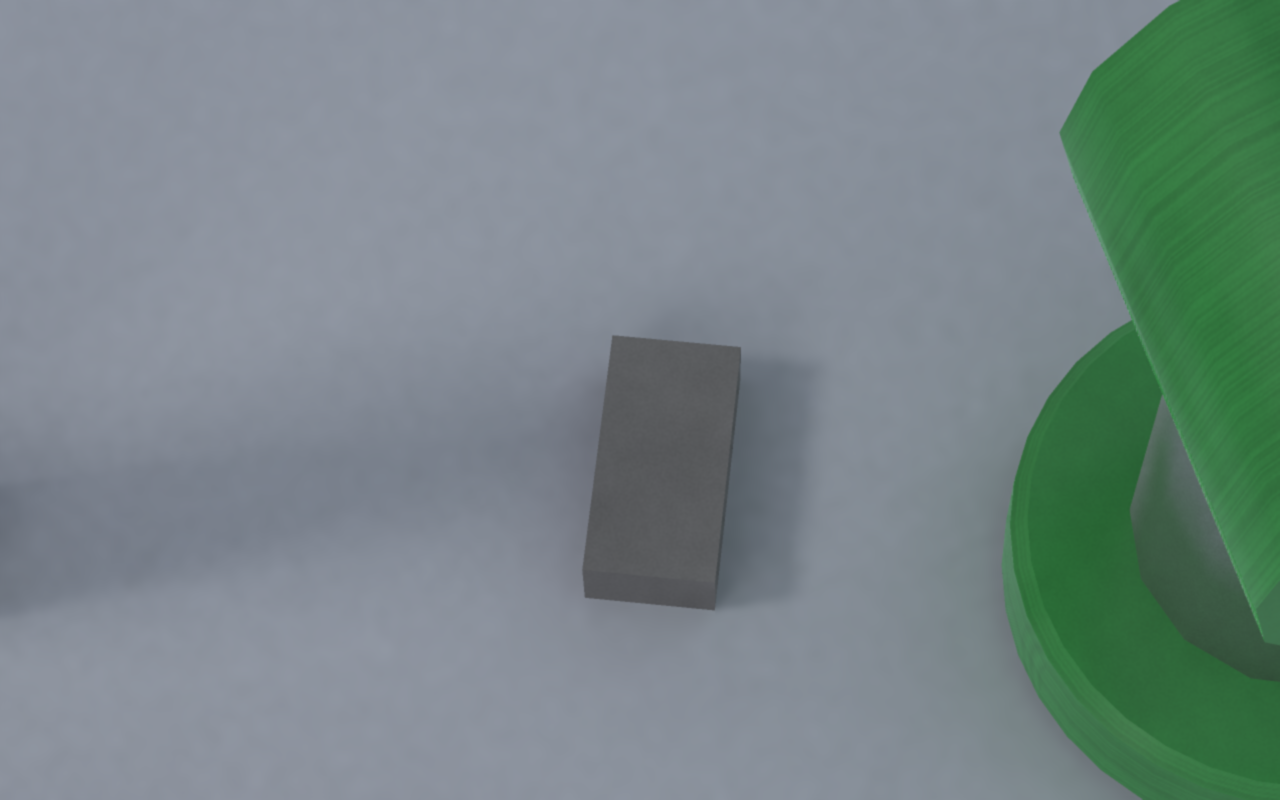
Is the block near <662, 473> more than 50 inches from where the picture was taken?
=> no
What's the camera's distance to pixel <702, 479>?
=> about 34.3 inches
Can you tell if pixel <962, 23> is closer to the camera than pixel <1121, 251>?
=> no
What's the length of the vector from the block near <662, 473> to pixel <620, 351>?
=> about 1.4 inches
